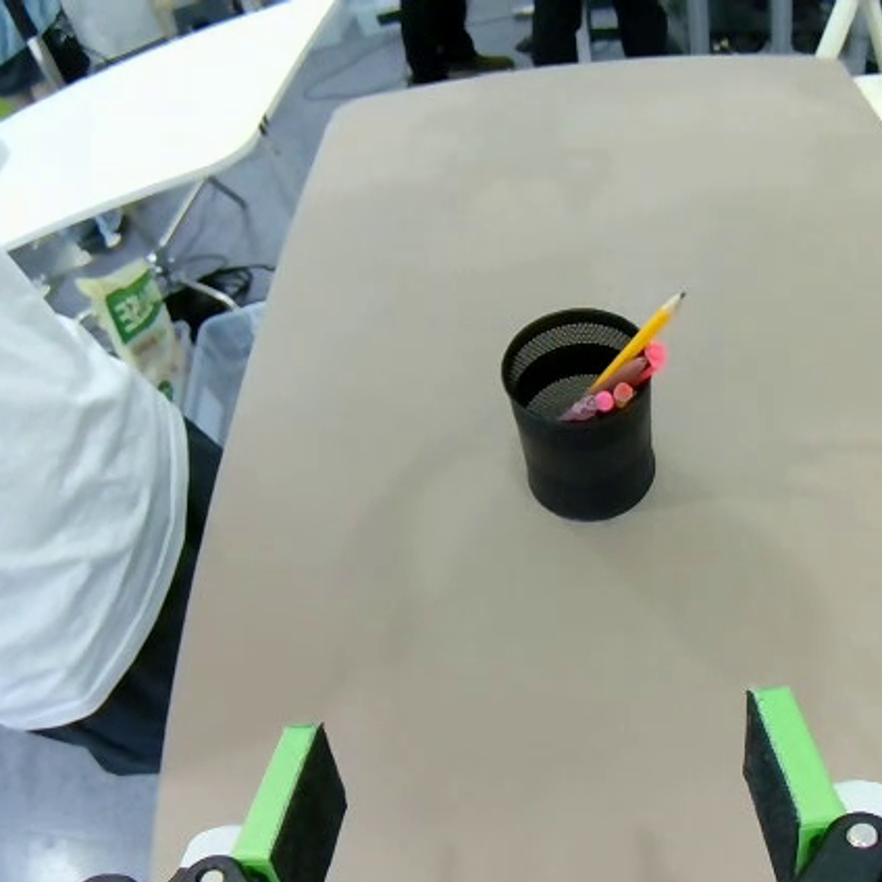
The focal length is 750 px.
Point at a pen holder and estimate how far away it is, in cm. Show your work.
Position in the image: (591, 469)
Endpoints: (558, 312), (609, 516)
Size in pixels = √((609 - 558)² + (516 - 312)²) = 210 px
Physical size ≈ 12.5 cm
Distance from the camera = focal length × physical size / size in pixels = 750 × 12.5 / 210 = 44.6 cm
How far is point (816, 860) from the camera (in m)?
0.087
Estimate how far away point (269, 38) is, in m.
1.001
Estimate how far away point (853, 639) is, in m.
0.396
